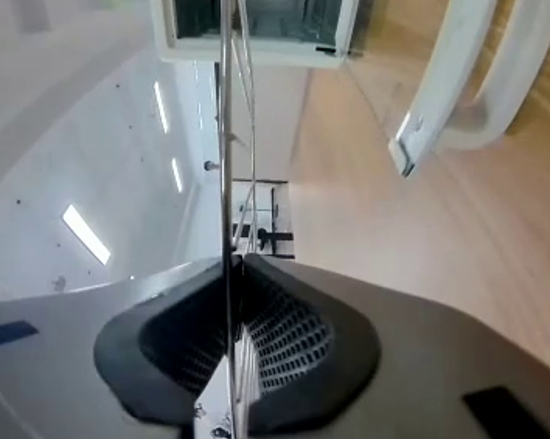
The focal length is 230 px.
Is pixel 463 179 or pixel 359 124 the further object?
pixel 359 124

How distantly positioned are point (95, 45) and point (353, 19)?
227.2 centimetres

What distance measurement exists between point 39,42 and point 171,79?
9.836 ft

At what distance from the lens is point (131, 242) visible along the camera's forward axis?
4881mm

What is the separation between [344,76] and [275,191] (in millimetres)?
6049

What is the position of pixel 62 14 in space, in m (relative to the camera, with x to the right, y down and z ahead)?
(-2.783, -2.440, 1.511)

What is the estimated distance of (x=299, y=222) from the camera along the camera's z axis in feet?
2.071

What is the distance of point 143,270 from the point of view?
5.597 m

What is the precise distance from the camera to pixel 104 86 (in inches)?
115.81

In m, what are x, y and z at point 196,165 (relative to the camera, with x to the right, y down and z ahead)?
(-2.023, -1.339, 5.735)

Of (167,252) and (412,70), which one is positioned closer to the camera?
(412,70)

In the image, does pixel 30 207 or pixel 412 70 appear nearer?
pixel 412 70

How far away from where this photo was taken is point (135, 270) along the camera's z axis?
521.9 centimetres

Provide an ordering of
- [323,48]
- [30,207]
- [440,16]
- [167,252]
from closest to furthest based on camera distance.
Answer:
[440,16]
[323,48]
[30,207]
[167,252]

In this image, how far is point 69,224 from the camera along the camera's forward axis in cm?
199.5

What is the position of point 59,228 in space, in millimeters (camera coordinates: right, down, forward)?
(-3009, 356, 2660)

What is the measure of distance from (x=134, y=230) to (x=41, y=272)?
8.676 ft

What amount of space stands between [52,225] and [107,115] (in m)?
2.140

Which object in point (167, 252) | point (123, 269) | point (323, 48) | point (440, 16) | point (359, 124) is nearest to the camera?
point (440, 16)

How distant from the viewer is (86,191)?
313.8cm

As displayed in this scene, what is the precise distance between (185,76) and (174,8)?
5071 millimetres

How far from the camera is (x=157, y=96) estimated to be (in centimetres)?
410.1

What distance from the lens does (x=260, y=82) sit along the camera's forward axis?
51.8cm
